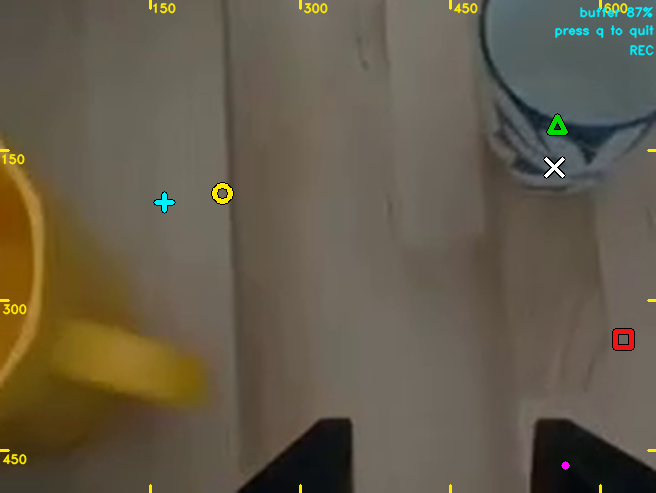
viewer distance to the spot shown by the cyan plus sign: 30.9 centimetres
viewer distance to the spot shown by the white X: 39.0 centimetres
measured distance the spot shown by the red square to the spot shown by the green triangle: 13.1 centimetres
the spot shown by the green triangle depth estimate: 34.6 centimetres
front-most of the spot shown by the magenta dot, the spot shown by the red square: the spot shown by the magenta dot
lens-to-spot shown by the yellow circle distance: 30.8 centimetres
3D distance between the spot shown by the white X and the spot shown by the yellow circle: 15.5 centimetres
